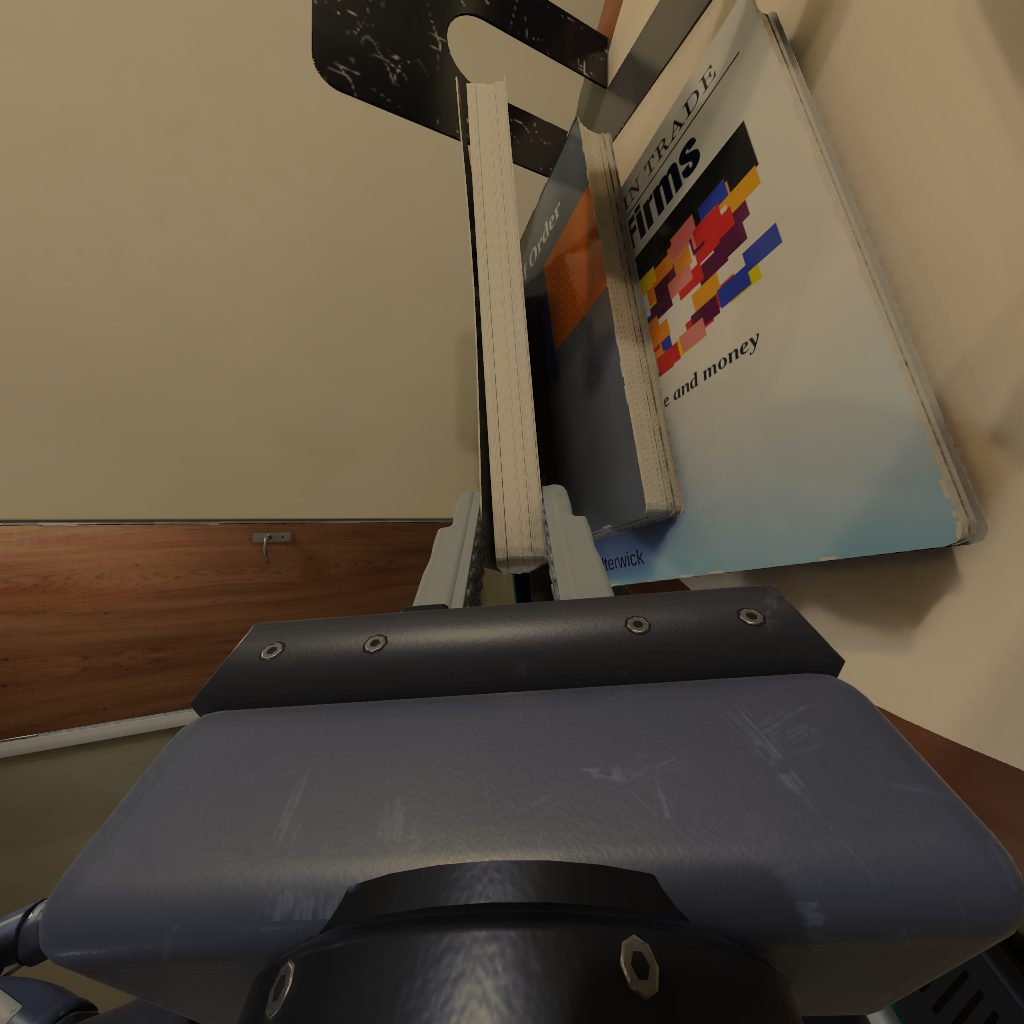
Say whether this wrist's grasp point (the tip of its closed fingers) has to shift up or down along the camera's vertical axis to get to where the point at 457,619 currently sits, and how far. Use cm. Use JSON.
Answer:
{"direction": "down", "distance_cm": 2.4}

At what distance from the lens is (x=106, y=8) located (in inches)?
14.24

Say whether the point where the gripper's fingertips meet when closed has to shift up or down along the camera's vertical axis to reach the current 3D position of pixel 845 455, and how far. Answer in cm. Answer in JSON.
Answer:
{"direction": "up", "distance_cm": 1.8}

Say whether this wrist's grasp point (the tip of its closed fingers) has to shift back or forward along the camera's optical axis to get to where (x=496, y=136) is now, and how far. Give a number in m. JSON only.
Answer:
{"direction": "forward", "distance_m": 0.024}

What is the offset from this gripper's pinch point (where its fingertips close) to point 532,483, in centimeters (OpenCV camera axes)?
(0.8, -1.0, -1.2)

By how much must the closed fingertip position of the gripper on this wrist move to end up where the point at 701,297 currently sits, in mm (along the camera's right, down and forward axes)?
(94, -105, 19)

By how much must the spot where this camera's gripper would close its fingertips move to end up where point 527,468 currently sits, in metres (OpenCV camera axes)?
(0.006, -0.017, -0.010)

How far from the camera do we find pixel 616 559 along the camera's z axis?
24.1 cm

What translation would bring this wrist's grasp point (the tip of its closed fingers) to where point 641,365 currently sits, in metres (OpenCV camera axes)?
(0.073, -0.082, 0.044)

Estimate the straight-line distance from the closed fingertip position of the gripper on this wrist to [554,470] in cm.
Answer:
10.9

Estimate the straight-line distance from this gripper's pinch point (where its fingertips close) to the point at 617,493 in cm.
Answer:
6.9

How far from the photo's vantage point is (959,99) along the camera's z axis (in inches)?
4.95

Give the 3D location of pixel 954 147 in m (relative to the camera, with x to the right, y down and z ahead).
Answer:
(0.153, -0.126, 0.127)

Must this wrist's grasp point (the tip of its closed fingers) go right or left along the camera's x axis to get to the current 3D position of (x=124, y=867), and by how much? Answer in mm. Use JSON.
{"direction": "left", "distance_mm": 47}

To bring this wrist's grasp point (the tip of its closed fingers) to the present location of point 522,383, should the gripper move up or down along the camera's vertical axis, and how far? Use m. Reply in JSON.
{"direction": "up", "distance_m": 0.055}

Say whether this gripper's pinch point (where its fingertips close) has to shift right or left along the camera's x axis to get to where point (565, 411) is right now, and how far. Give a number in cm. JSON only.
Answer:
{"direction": "right", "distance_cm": 3.6}

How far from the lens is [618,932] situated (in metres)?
0.031

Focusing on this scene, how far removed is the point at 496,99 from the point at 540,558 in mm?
239

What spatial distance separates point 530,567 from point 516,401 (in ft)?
0.286
